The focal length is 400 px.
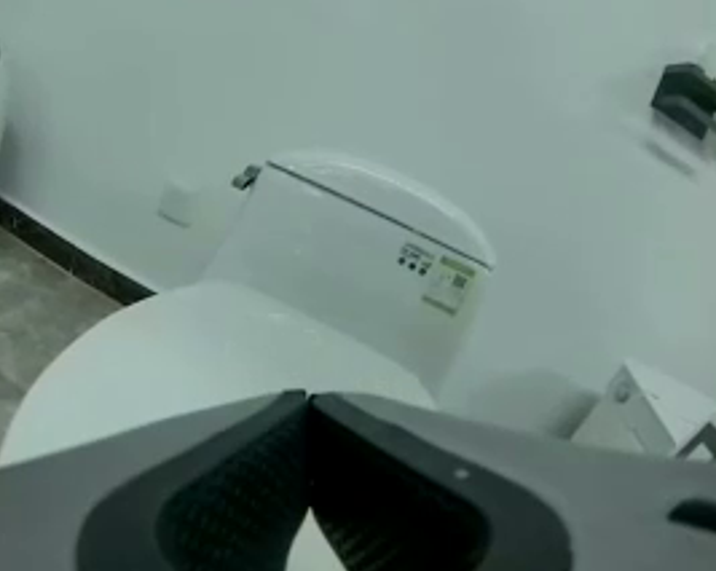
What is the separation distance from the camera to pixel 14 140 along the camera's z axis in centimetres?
86.2

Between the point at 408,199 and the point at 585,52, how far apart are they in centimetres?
56.7

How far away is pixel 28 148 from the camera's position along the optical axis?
0.869 metres

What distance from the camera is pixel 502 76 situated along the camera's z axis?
2.439 ft

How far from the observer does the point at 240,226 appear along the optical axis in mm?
563

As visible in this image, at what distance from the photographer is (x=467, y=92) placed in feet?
2.498

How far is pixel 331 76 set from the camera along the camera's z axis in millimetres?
765

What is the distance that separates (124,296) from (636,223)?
4.236 ft

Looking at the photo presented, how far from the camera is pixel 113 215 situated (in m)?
0.924

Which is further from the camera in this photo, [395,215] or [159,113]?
[159,113]

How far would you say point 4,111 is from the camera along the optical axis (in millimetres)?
664

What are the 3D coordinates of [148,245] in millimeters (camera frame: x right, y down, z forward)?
(-531, -88, 947)

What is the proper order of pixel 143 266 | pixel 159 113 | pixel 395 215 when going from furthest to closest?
1. pixel 143 266
2. pixel 159 113
3. pixel 395 215

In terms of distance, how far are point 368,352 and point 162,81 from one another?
0.760 m

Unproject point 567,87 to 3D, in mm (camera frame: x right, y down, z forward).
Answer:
(451, -394, 742)

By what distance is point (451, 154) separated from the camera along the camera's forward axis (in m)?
0.813

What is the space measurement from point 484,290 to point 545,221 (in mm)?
397

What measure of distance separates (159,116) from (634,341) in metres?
1.289

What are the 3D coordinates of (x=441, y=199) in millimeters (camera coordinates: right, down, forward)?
(123, -122, 579)

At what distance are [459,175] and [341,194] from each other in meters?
0.378

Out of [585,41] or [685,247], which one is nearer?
[585,41]

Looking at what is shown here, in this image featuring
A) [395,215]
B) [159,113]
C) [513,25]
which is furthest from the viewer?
[159,113]

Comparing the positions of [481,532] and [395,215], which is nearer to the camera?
[481,532]
